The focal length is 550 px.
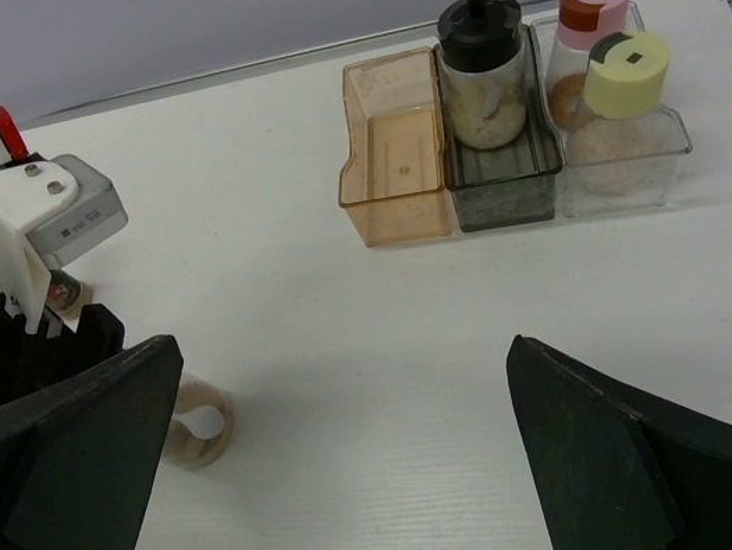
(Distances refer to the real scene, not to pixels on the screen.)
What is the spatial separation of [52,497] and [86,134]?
67.3 cm

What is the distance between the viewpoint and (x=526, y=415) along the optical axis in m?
0.13

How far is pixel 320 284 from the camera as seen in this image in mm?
458

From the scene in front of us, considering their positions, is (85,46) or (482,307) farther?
(85,46)

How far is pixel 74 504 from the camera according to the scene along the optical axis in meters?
0.09

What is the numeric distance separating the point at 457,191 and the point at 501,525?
0.22m

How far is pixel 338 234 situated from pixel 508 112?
0.564 ft

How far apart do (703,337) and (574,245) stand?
10.4 centimetres

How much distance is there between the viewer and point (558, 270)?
0.41 meters

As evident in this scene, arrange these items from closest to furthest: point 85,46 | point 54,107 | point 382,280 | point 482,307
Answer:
point 482,307 → point 382,280 → point 85,46 → point 54,107

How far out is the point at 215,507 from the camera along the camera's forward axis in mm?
387

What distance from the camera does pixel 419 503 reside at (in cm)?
35.6

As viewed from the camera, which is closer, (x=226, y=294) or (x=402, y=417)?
(x=402, y=417)

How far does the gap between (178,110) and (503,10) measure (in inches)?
15.43

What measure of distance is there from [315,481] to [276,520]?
0.121ft

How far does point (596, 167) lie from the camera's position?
1.225 feet

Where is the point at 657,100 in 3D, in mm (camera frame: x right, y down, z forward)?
(189, -113, 361)

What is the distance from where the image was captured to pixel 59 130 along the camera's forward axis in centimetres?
67.6

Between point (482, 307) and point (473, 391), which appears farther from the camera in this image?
point (482, 307)

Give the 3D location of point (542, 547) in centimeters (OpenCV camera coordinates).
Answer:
(10.4, 16.1, 32.7)

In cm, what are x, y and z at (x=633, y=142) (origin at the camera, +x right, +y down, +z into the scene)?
(18.1, -8.9, 37.6)

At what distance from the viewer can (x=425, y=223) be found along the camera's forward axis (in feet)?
1.42

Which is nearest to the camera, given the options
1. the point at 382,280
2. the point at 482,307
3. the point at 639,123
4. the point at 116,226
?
the point at 116,226
